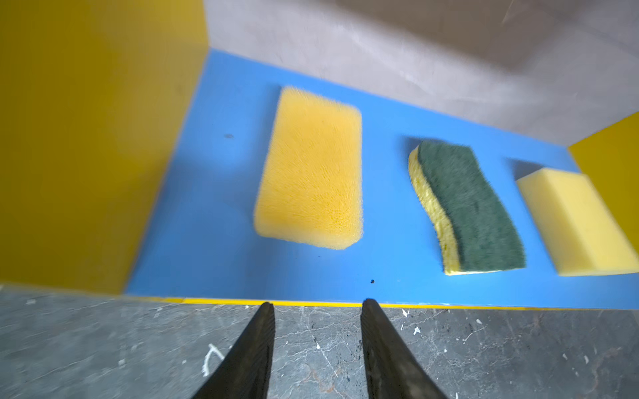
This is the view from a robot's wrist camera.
> What is the maximum extent of the yellow sponge near 309,197?
a: 0.112 meters b: 0.278 meters c: 0.176 meters
a: 0.112 meters
> I'm curious how wide the green sponge near 480,243 is.
a: 0.132 meters b: 0.092 meters c: 0.190 meters d: 0.064 meters
d: 0.064 meters
> narrower than 0.04 meters, the yellow sponge near 309,197?
a: No b: Yes
a: No
> Give me the range from the camera to the green sponge near 480,243.
a: 0.178 meters b: 0.368 meters c: 0.255 meters d: 0.123 meters
a: 0.178 meters
> Please report the distance between the lens and the yellow sponge near 309,197.
a: 0.257 meters b: 0.146 meters
b: 0.146 meters
